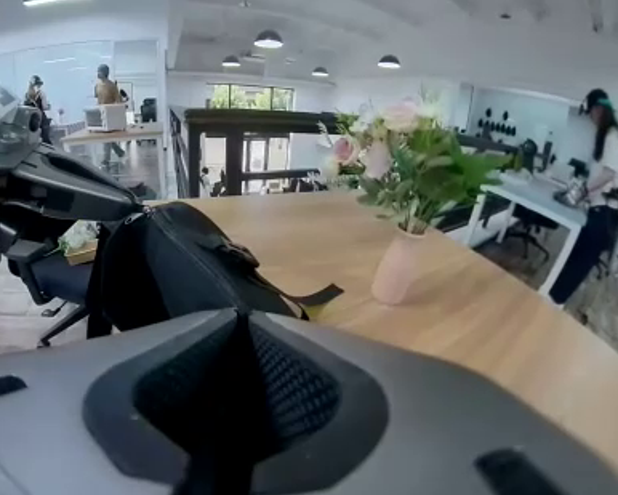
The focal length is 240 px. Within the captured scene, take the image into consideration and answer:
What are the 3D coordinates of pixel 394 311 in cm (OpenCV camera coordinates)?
(14.0, 10.5, 40.8)

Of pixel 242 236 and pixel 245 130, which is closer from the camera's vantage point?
pixel 242 236

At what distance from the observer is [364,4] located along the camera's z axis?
3.441m

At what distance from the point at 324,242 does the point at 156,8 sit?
5016mm

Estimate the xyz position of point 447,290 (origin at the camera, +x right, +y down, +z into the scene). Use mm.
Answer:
(270, 89, 473)

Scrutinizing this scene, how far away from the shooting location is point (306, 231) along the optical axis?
593 mm

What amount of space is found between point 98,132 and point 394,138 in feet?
8.676

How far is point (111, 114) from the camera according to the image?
147.6cm

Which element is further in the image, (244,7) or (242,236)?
(244,7)

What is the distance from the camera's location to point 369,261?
520 mm

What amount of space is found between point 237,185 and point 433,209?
0.683 metres

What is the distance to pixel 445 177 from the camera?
294 mm

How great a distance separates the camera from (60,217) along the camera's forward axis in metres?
0.122

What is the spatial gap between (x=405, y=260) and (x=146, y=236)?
350 mm

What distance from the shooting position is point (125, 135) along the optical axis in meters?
1.631

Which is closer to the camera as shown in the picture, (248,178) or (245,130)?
(245,130)

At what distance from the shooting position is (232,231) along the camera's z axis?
1.759ft

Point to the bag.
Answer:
[160,266]
